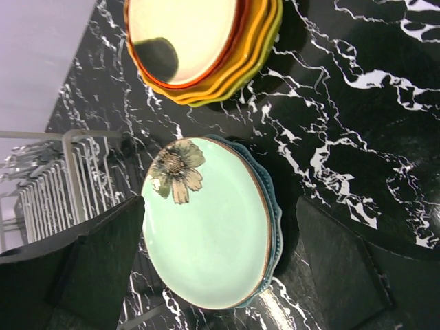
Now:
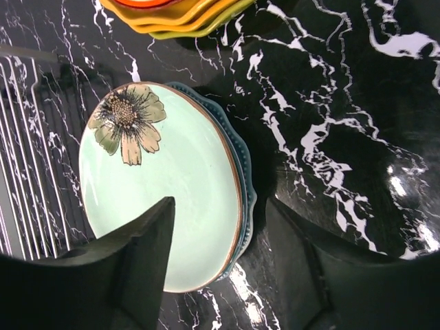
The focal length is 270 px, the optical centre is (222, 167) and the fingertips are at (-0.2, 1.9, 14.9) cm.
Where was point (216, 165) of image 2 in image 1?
[246, 191]
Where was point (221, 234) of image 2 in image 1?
[256, 247]
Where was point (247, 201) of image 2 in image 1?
[274, 215]
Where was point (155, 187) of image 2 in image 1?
[201, 218]
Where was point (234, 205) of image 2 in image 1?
[263, 219]
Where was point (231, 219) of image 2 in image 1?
[262, 232]
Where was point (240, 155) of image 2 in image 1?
[263, 180]
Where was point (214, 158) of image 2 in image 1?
[244, 185]
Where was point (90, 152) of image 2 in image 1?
[149, 199]
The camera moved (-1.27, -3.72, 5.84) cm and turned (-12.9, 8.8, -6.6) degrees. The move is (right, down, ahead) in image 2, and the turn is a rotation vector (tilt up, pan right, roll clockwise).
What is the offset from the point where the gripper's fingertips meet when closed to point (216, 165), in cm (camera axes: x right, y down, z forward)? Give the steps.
Same point in image 1: (246, 191)
Lens distortion: small
Corrected for the turn = (246, 191) rotated by (12.9, -8.8, 6.6) degrees = (205, 130)
Shift in y = 130 − 165 = -35 px
Pixels from centre = 130 − 167 = -37 px
Depth = (focal length × move down − pixels from centre × move ahead) / shift = (270 × (-3.72) − (-37) × 5.84) / (-35) = (-1004.4 − (-216.08)) / (-35) = -788.32 / (-35) = 22.5 cm
Right of the camera = (x − centre x) × depth / focal length = (216 − 222) × 22.5 / 270 = -0.5 cm
Down from the camera = (y − centre y) × depth / focal length = (165 − 167) × 22.5 / 270 = -0.2 cm
Offset = (right, down, depth) − fingertips = (-0.5, -0.2, 22.5) − (-0.2, 1.9, 14.9) = (-0.3, -2.1, 7.6) cm
Between the fingers? no
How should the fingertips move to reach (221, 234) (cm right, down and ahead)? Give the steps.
Same point in image 1: (256, 247)
Lens distortion: small
Corrected for the turn = (256, 247) rotated by (12.9, -8.8, 6.6) degrees = (208, 185)
Shift in y = 185 − 234 = -49 px
Pixels from centre = 185 − 167 = 18 px
Depth = (focal length × move down − pixels from centre × move ahead) / shift = (270 × (-3.72) − 18 × 5.84) / (-49) = (-1004.4 − 105.12) / (-49) = -1109.52 / (-49) = 22.6 cm
Right of the camera = (x − centre x) × depth / focal length = (221 − 222) × 22.6 / 270 = -0.1 cm
Down from the camera = (y − centre y) × depth / focal length = (234 − 167) × 22.6 / 270 = 5.6 cm
Offset = (right, down, depth) − fingertips = (-0.1, 5.6, 22.6) − (-0.2, 1.9, 14.9) = (0.1, 3.7, 7.7) cm
Between the fingers? no
